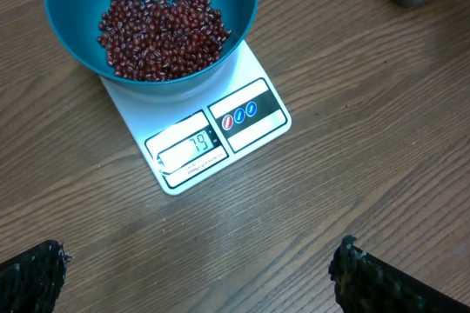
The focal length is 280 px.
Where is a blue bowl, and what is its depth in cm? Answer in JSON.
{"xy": [73, 14], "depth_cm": 24.6}
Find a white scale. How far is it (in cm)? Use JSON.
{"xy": [195, 136], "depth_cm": 28.7}
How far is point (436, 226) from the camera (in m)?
0.299
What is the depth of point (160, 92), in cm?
24.5
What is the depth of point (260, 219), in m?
0.293
